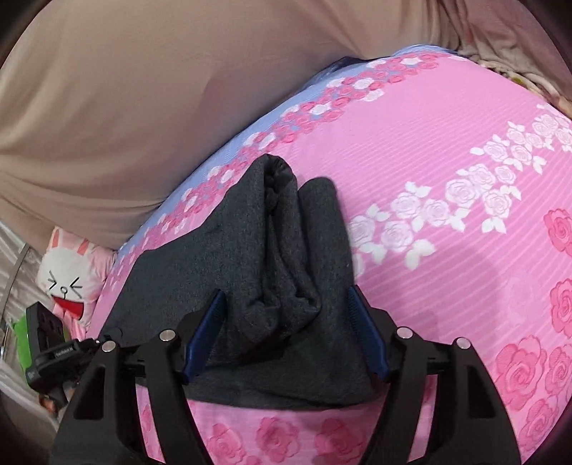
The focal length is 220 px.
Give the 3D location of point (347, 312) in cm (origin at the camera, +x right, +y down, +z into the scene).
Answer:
(3.5, 4.5, 11.5)

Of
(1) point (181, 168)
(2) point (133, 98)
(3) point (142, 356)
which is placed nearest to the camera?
(3) point (142, 356)

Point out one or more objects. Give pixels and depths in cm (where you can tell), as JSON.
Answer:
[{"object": "white cartoon rabbit", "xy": [68, 283]}, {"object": "pants", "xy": [282, 229], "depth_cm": 15.3}]

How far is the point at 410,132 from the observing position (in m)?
0.168

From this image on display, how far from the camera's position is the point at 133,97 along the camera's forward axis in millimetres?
271

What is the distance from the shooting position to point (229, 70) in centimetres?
30.3

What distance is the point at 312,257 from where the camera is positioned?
14.1 centimetres

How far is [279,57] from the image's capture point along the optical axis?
0.315 metres

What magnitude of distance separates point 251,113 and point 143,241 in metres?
0.418

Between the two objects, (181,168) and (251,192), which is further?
(181,168)

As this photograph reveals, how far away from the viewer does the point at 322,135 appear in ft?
0.825

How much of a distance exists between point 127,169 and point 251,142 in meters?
0.309

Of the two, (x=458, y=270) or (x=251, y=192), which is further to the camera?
(x=251, y=192)

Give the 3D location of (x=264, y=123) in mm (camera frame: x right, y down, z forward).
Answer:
(-41, -214, 388)

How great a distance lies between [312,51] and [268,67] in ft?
0.311

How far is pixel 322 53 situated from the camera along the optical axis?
321 millimetres

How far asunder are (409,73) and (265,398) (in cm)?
41.6

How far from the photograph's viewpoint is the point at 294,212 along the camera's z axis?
0.158 metres
